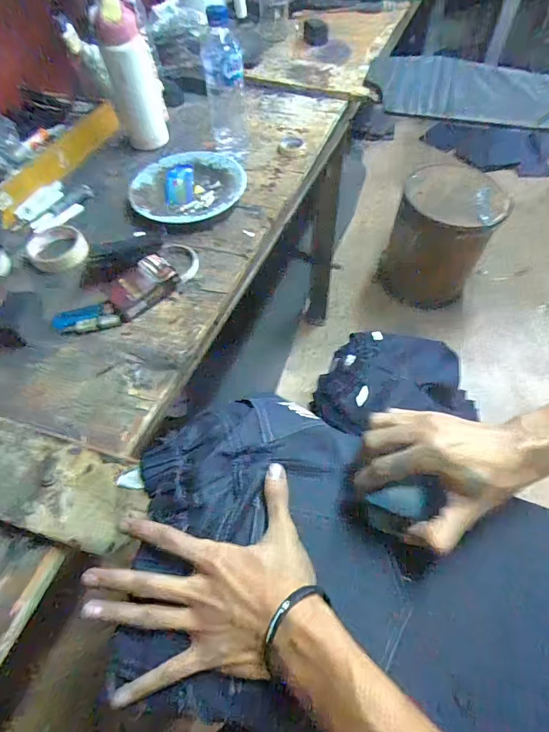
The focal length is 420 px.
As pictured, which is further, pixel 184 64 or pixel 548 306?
pixel 548 306

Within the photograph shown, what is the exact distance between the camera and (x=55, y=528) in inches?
15.50

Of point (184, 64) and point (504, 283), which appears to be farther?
point (504, 283)

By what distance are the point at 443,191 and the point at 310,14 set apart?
67.3 cm

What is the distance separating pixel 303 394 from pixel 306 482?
102.0 centimetres

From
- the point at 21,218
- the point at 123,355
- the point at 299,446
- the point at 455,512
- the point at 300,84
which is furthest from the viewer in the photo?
the point at 300,84

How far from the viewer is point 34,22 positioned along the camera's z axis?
75.9 centimetres

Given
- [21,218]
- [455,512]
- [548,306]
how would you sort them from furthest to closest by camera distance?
[548,306] → [21,218] → [455,512]

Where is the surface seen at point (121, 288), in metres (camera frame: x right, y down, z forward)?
(-0.211, -0.108, 0.578)

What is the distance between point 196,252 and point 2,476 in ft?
1.291

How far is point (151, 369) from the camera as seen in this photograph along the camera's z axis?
0.529 metres

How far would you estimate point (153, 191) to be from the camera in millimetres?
718

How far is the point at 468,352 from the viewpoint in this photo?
1.624 m

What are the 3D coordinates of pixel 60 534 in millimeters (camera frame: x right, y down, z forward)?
(-200, 157, 391)

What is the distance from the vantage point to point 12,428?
0.456 metres

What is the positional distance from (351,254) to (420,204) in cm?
57.4

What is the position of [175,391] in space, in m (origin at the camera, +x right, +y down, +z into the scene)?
(-0.121, 0.031, 0.508)

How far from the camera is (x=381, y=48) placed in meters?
1.087

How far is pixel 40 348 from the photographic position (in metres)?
0.556

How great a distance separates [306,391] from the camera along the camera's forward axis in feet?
4.627

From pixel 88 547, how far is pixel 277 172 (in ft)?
2.209

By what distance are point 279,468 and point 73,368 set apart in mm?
314
